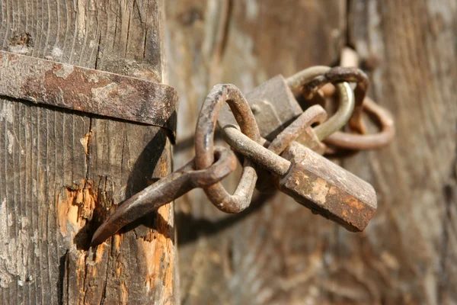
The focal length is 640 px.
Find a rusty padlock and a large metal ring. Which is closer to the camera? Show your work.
Rusty padlock: at (311, 177), depth ≈ 32.6 cm
Large metal ring: at (209, 145), depth ≈ 29.0 cm
Compare the depths: 29.0 < 32.6
Closer to the camera: large metal ring
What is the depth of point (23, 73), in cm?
31.6
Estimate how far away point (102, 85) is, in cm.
31.7
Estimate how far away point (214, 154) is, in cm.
29.8
